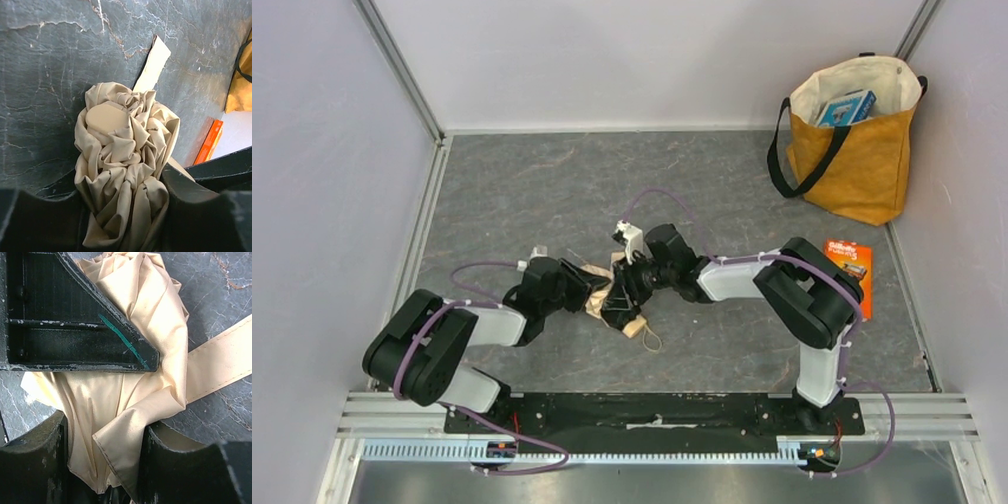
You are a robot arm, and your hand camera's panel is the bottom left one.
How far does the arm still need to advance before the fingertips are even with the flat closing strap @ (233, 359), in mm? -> 7 mm.
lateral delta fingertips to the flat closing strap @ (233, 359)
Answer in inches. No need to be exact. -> 3 in right.
